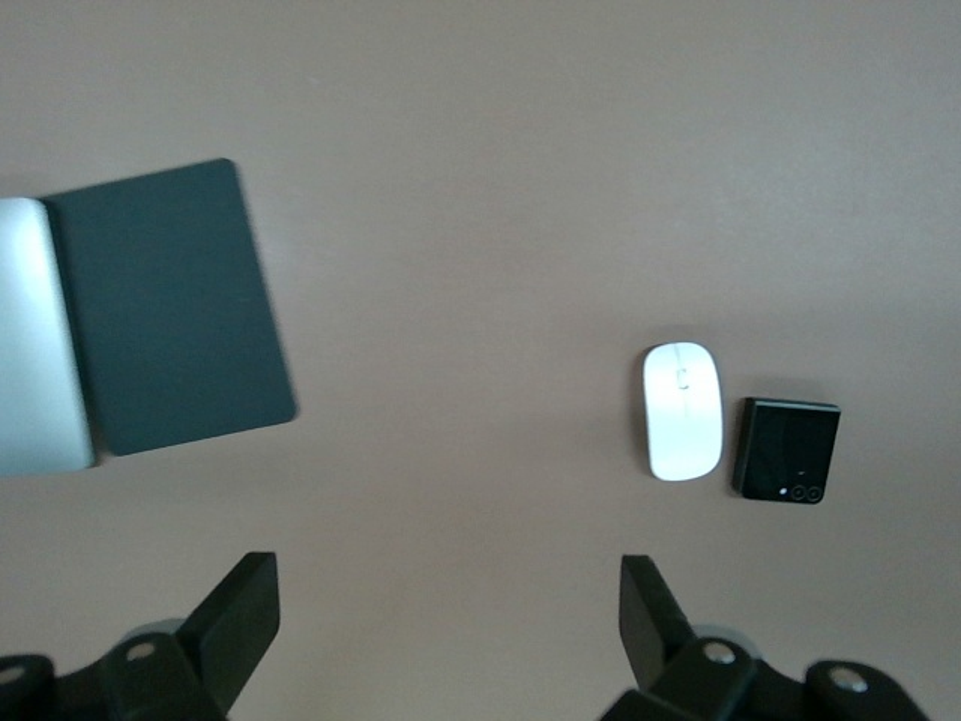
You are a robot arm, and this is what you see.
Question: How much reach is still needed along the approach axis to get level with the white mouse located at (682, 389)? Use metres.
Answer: 0.291m

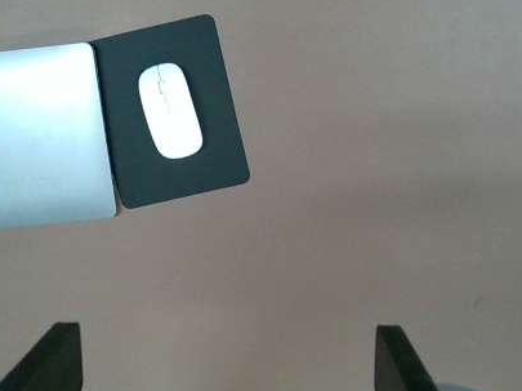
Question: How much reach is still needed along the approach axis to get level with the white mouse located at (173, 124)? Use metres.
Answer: 0.435m

